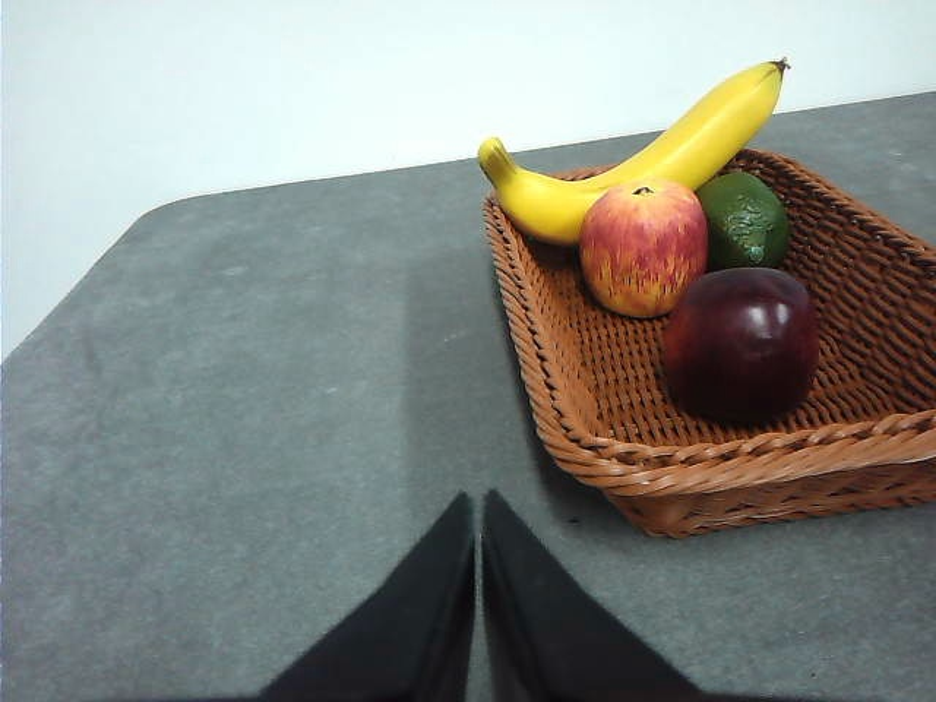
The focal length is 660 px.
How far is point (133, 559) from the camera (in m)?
0.277
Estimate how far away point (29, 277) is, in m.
0.717
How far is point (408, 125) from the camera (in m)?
0.683
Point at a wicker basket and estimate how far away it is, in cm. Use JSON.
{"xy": [853, 449], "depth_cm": 20.4}
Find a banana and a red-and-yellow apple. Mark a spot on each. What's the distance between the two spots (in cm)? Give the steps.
Banana: at (547, 205), depth: about 38.8 cm
Red-and-yellow apple: at (645, 230), depth: about 34.0 cm
Offset across the image: about 5.1 cm
Depth offset = 38.8 - 34.0 = 4.8 cm
Straight-line distance = sqrt(offset across the image^2 + depth offset^2) = sqrt(5.1^2 + 4.8^2) = 7.0 cm
